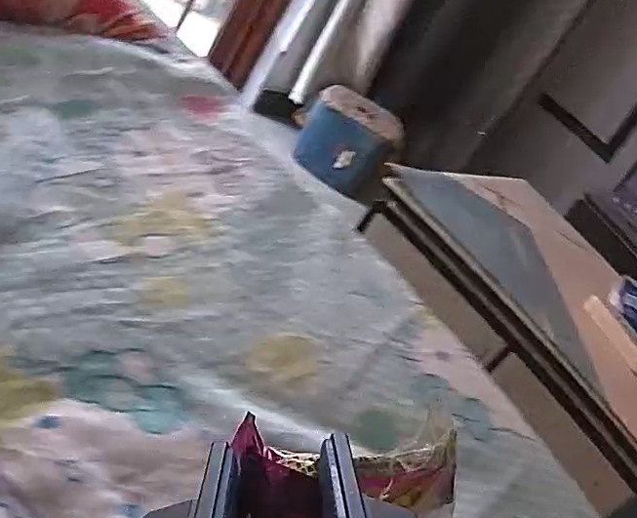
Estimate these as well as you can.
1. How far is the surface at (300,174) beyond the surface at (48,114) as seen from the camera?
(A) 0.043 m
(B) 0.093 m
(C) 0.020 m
(B) 0.093 m
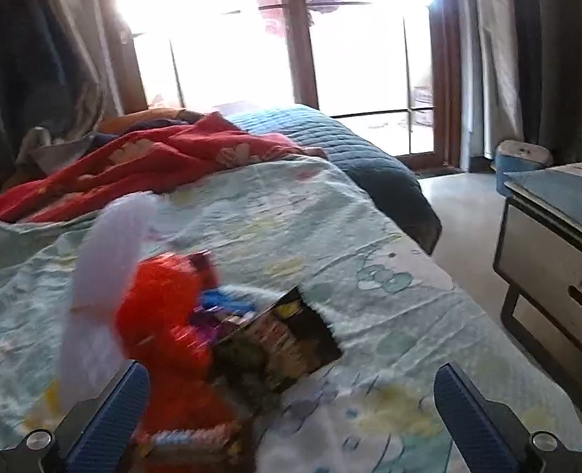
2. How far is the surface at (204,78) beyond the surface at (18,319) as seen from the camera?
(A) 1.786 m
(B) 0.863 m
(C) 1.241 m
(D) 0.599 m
(C) 1.241 m
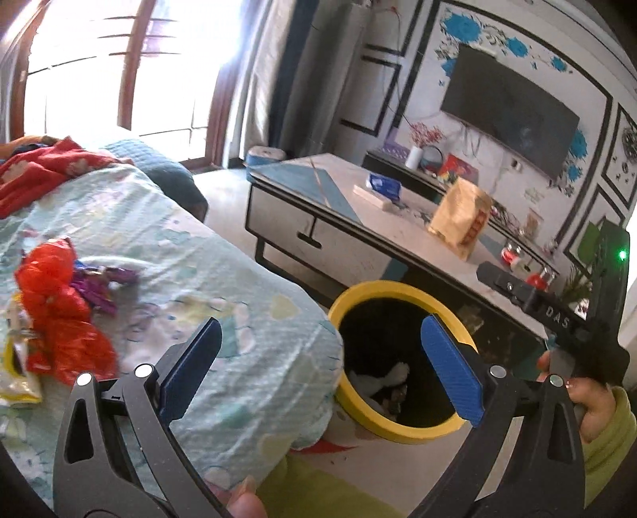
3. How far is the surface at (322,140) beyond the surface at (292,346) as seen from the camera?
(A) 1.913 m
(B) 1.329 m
(A) 1.913 m
